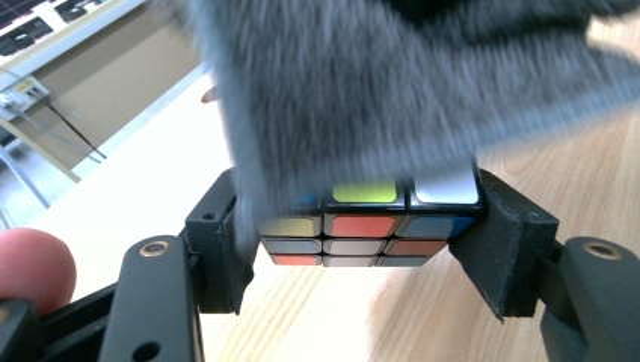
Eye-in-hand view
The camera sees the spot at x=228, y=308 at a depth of 3.8 inches.
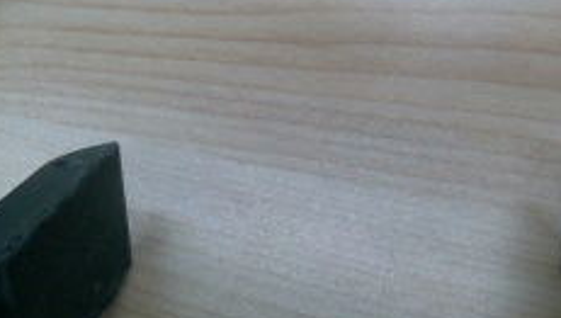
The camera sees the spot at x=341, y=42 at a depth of 5.2 inches.
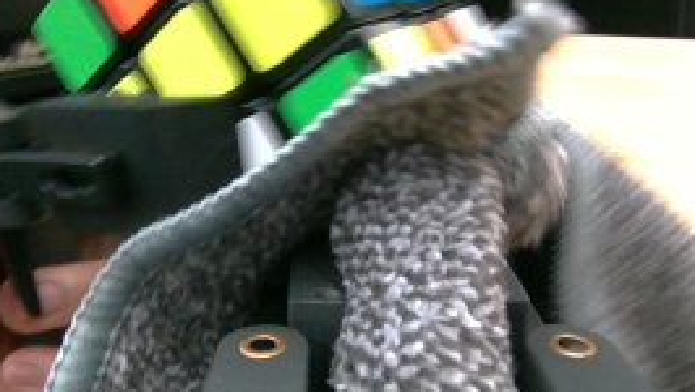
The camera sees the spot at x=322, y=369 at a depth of 3.1 inches.
